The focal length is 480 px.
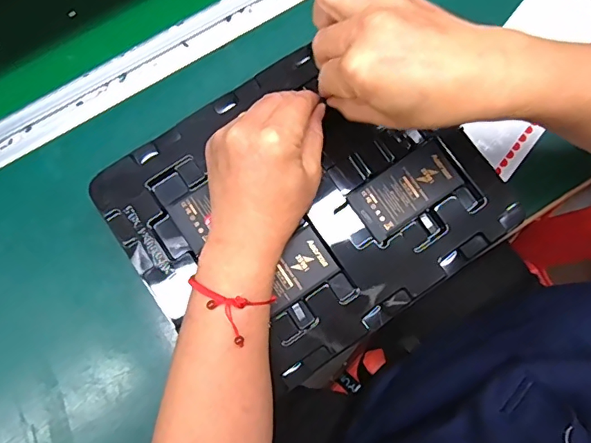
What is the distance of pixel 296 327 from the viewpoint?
1.218 feet

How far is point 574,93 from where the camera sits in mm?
290

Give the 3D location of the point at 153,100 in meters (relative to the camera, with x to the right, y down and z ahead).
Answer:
(-0.139, -0.118, 0.474)

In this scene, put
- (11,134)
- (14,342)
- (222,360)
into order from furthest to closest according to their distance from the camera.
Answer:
(11,134) > (14,342) > (222,360)

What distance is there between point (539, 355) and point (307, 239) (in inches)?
6.93

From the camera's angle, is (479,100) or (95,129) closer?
(479,100)

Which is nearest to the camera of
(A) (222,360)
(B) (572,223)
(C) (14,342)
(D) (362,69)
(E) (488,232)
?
(D) (362,69)

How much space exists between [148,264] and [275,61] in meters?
0.231

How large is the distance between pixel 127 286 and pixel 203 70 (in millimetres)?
220

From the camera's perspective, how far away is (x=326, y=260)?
1.237 feet

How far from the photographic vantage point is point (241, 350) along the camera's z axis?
0.311 meters

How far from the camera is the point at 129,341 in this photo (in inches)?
16.89

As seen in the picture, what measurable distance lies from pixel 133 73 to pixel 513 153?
37.3cm

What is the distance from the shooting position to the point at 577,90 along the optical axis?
290mm

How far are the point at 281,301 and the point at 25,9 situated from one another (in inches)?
14.88

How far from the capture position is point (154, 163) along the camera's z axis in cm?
38.5

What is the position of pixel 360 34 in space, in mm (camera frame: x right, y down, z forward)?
(37, -107, 277)

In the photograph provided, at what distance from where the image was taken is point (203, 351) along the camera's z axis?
1.016ft

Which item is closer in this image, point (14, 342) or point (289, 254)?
point (289, 254)

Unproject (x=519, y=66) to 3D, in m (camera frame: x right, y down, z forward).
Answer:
(0.129, -0.090, 0.279)

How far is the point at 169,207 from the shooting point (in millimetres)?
381

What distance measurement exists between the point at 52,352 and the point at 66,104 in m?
0.231

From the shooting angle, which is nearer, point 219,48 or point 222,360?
point 222,360
